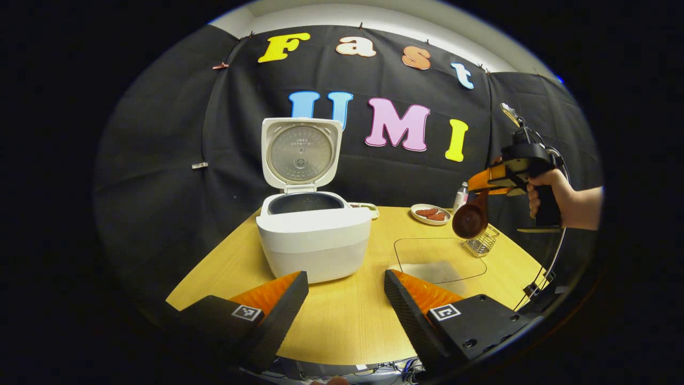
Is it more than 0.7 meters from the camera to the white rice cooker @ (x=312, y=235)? nope
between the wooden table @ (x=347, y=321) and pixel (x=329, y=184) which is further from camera My answer is pixel (x=329, y=184).
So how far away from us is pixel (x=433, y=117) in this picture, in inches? Somewhere near 30.4 inches.
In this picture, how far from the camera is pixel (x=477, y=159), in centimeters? That's 85.6 centimeters.
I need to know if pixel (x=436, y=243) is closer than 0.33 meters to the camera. nope
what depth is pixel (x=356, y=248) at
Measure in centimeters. It's roughly 32.3 centimeters from the lens.
